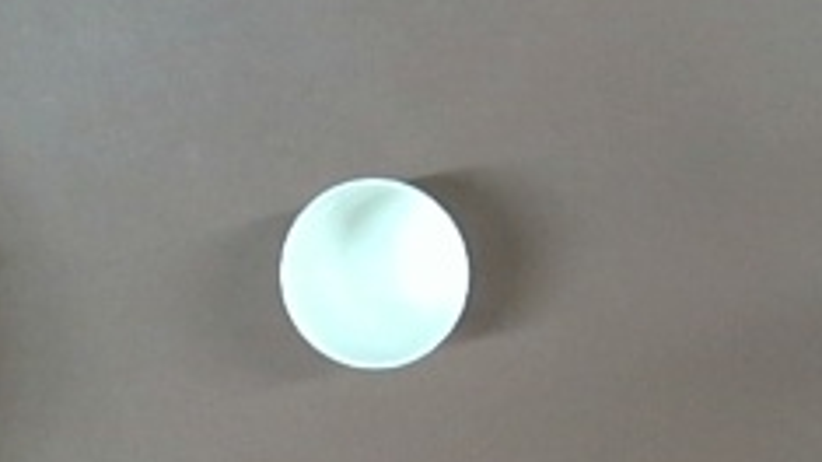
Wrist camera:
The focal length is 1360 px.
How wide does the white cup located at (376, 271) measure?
7.8 centimeters
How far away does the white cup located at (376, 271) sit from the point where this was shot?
58.4 centimeters
